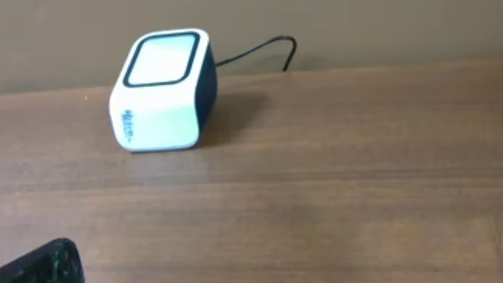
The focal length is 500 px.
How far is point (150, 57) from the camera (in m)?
0.53
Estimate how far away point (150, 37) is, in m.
0.56
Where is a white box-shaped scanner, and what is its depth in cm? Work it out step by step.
Pixel: (163, 98)
Opposite edges: (113, 90), (215, 90)
Span in the image = 215 - 113 = 102 px
Actual span ≈ 10.1 cm
Depth = focal length · actual span / span in the image = 500 · 10.1 / 102 = 49.5 cm
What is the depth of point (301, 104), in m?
0.56
